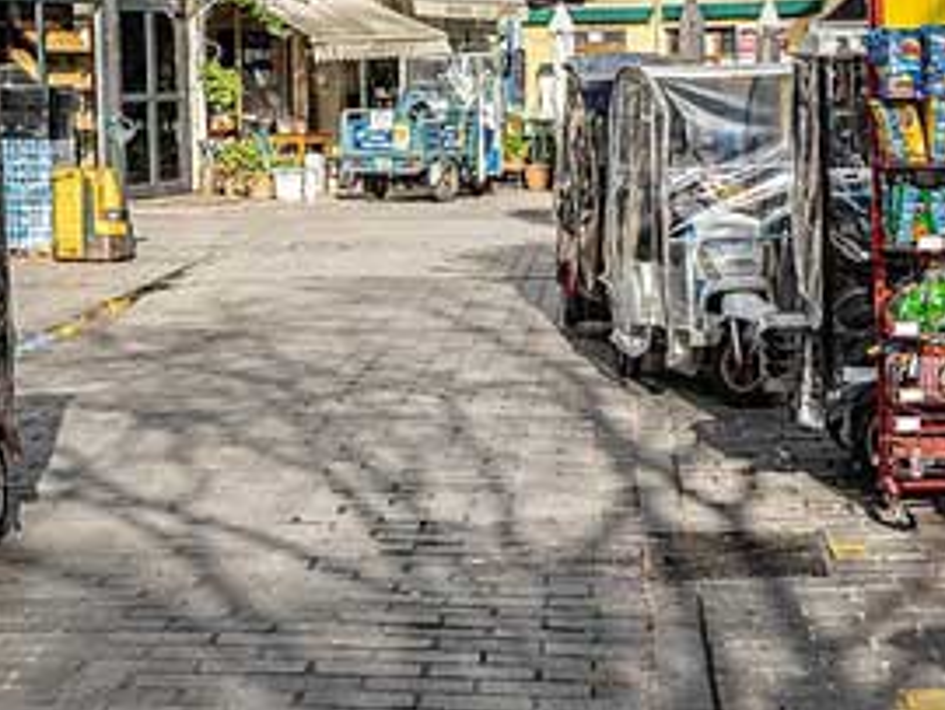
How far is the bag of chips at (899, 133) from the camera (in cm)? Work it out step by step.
Opposite edges: (899, 103), (899, 166)
Physical span ≈ 25.7 cm
Apparent span = 166 − 103 = 63 px
Focal length ≈ 1980 px
Distance = focal length × physical span ÷ apparent span = 1980 × 25.7 ÷ 63 = 807.7 cm
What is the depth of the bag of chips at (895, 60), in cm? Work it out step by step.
Opposite edges: (895, 30), (895, 98)
Physical span ≈ 27.9 cm
Apparent span = 98 − 30 = 68 px
Distance = focal length × physical span ÷ apparent span = 1980 × 27.9 ÷ 68 = 812.4 cm
